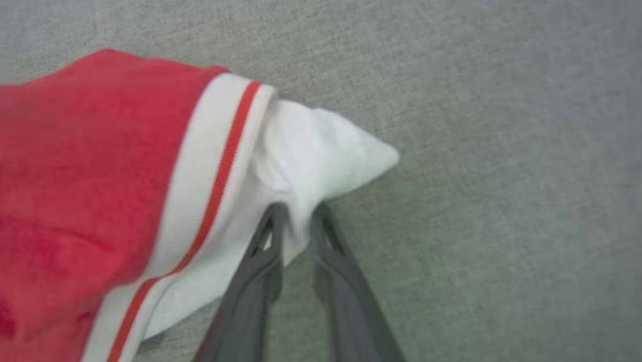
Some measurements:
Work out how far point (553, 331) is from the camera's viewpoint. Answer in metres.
That's 0.107 m.

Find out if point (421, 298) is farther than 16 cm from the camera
no

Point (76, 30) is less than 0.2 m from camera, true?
yes

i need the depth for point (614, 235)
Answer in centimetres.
About 11.2 cm.

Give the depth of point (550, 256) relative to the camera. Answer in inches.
4.4 in.

